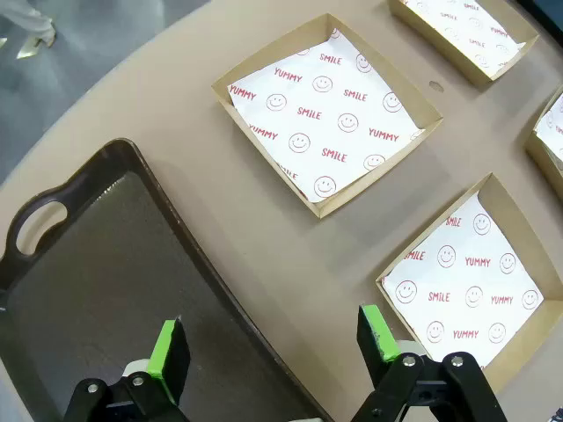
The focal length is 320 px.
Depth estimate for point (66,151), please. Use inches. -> 11.2 in
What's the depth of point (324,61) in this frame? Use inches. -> 10.6 in
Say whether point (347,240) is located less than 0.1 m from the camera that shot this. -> no
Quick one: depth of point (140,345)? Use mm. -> 240 mm
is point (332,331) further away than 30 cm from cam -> no
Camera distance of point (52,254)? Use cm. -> 26.5 cm
